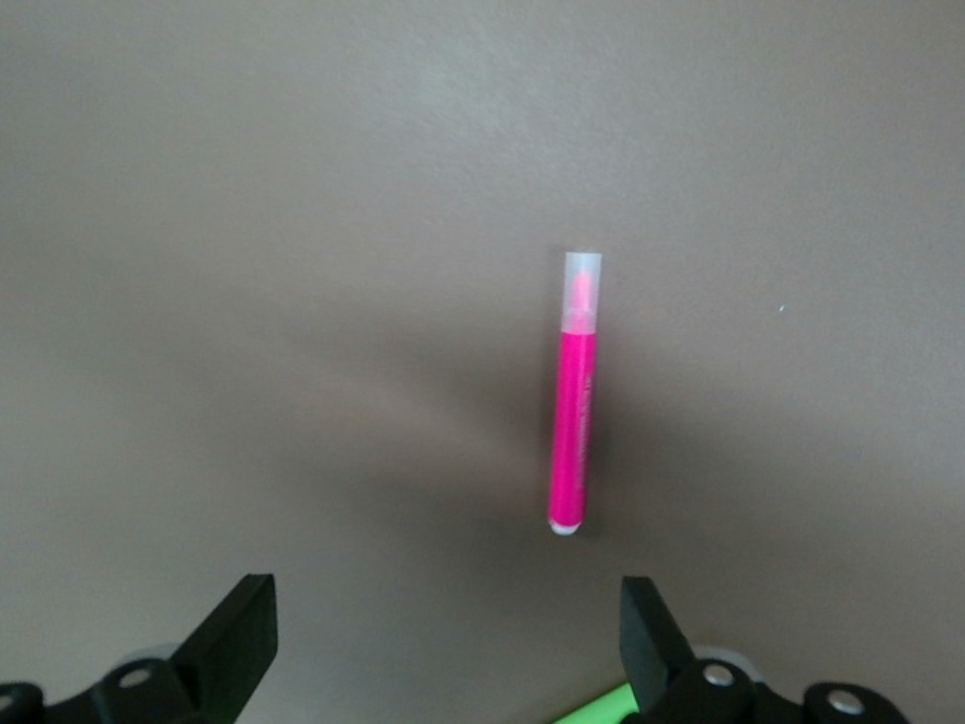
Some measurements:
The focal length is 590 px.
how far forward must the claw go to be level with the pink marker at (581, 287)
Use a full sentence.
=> Depth-wise, along the approach, the pink marker lies in front of the fingers by 10.4 centimeters.
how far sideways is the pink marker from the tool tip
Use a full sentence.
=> The lateral move that lines the hand up with the pink marker is 5.2 centimeters right.
